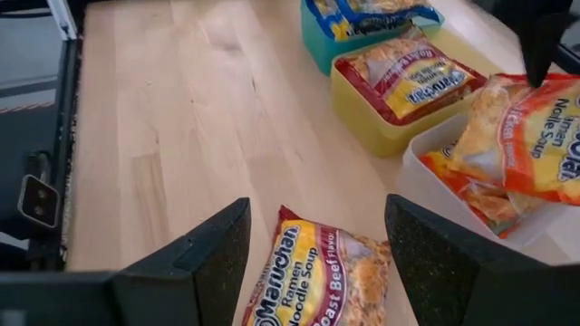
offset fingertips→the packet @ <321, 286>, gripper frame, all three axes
Right: 1.6 cm, down: 12.5 cm and forward: 9.5 cm
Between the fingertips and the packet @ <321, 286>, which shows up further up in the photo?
The fingertips
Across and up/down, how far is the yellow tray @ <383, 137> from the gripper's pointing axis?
Right: 9.0 cm and down: 2.9 cm
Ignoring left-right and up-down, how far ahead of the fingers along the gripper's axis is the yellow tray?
~21.0 cm
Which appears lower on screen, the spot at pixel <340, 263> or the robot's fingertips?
The spot at pixel <340, 263>
